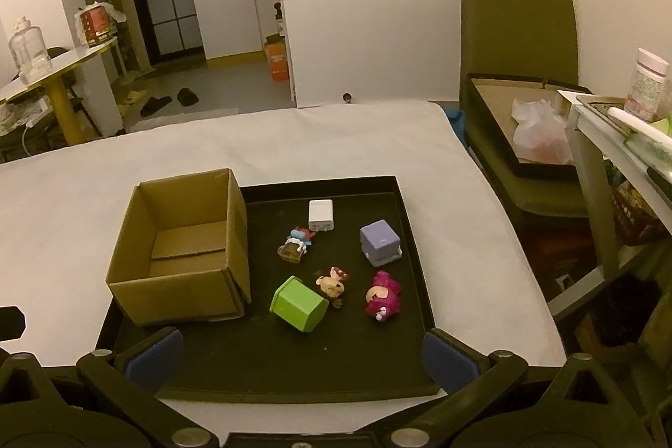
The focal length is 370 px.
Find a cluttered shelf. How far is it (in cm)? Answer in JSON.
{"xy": [592, 123], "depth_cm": 30.5}
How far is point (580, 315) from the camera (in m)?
0.650
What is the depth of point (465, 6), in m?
0.725
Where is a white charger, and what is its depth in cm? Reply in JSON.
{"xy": [320, 216], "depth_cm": 53.0}
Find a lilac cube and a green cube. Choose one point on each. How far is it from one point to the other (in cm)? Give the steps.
Lilac cube: at (379, 239), depth ≈ 45.9 cm
Green cube: at (299, 303), depth ≈ 40.0 cm
Offset across the image ≈ 12.0 cm
Depth offset = 45.9 - 40.0 = 5.9 cm
Distance = √(offset across the image² + depth offset²) = √(12.0² + 5.9²) = 13.4 cm
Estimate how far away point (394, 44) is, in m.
1.536
